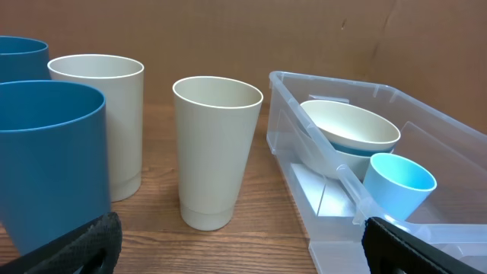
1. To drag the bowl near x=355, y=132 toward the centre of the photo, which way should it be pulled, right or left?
left
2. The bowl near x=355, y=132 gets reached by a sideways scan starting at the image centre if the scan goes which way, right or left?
right
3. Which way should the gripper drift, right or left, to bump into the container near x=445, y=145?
right
